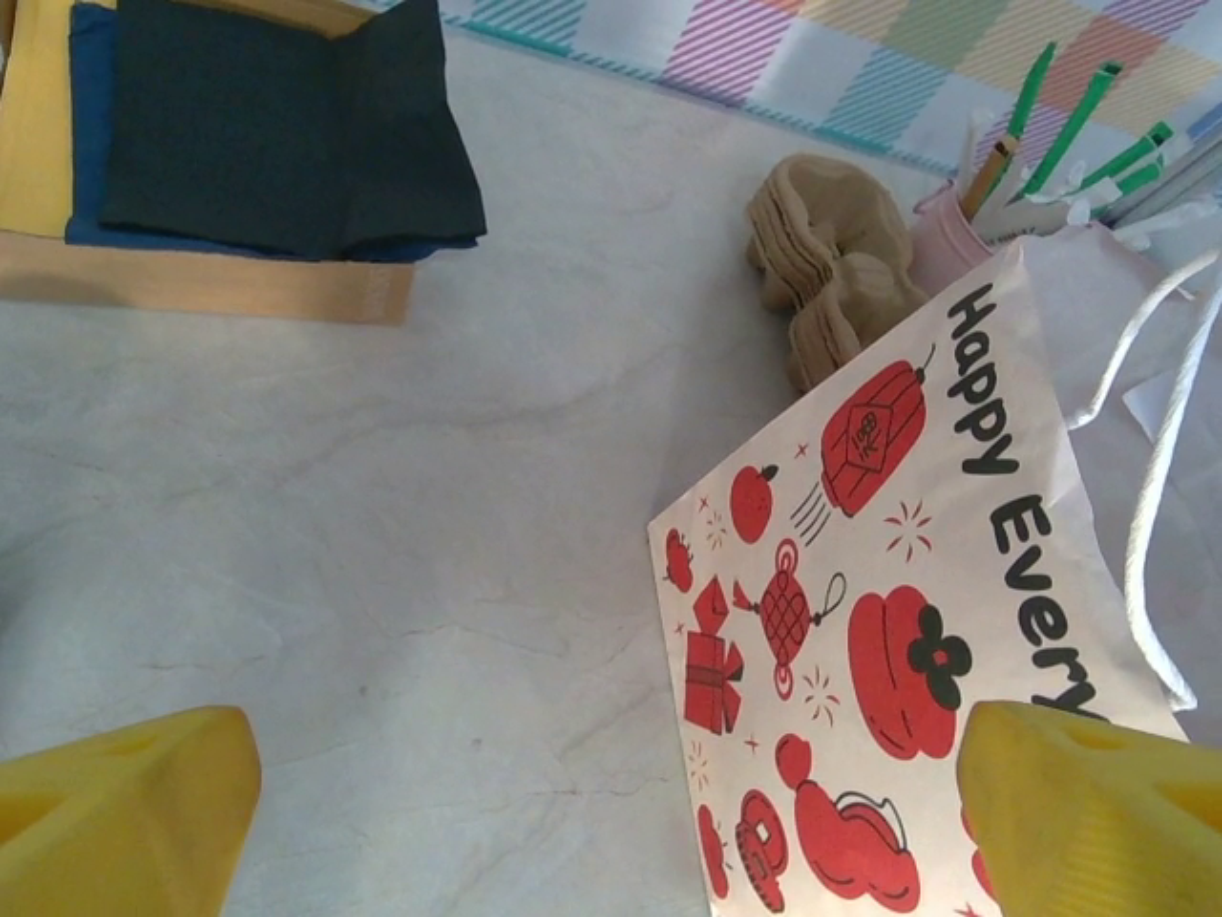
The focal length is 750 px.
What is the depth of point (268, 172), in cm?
41.5
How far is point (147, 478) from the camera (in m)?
0.364
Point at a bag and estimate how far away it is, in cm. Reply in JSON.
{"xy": [884, 568], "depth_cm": 25.8}
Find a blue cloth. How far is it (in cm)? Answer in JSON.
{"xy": [90, 39], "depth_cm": 41.6}
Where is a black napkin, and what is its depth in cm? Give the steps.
Location: (277, 138)
Edges: (113, 128), (457, 128)
Apparent span = 457 - 113 = 344 px
Real span ≈ 18.2 cm
Distance from the camera = focal length * real span / apparent span = 750 * 18.2 / 344 = 39.7 cm
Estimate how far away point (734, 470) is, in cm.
36.8
